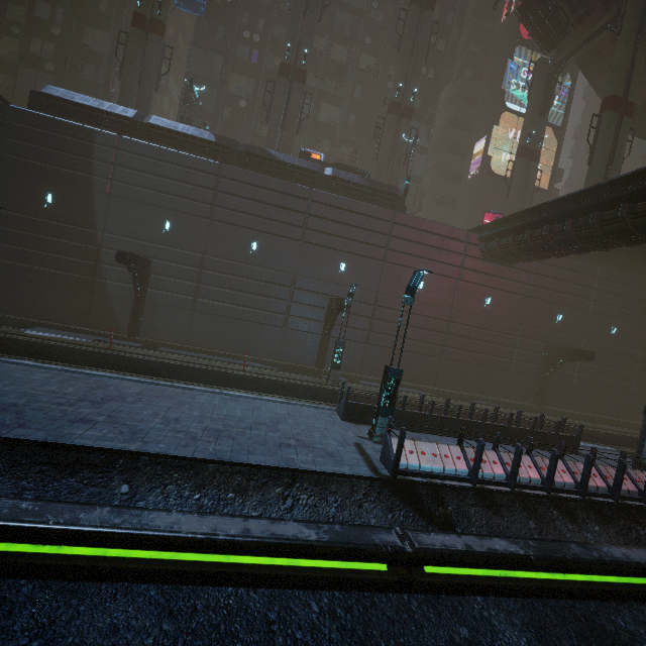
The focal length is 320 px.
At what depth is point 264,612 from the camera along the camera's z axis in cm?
515

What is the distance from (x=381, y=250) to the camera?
75.0 feet

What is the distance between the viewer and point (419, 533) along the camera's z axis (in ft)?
22.2

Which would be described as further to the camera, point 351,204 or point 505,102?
point 505,102

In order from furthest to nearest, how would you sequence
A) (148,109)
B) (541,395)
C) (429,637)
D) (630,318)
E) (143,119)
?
(630,318) > (541,395) > (148,109) > (143,119) > (429,637)

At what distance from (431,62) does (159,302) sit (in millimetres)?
35043

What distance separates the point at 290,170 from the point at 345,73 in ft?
61.7

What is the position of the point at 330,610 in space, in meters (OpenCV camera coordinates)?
(0.13, 4.82, 5.42)

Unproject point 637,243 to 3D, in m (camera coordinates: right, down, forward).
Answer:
(15.36, -3.87, 15.78)

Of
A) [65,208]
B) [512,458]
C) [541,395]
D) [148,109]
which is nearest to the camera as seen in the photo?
[512,458]

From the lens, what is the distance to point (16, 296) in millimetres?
19266

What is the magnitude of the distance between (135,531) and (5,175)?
77.8 feet

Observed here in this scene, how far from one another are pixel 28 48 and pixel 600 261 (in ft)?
162

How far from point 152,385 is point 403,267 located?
17.9m

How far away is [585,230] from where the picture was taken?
53.4 ft

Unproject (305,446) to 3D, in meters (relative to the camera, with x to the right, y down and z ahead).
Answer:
(-0.50, 3.48, 9.08)

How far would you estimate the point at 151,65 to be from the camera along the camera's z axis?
23.4m

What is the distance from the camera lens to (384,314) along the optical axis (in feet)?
76.1

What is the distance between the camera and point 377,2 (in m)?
32.7

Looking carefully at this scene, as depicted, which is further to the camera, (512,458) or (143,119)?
(143,119)

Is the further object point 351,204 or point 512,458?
point 351,204

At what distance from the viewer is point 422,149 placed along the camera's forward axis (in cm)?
3306

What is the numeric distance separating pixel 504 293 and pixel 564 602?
72.3 ft
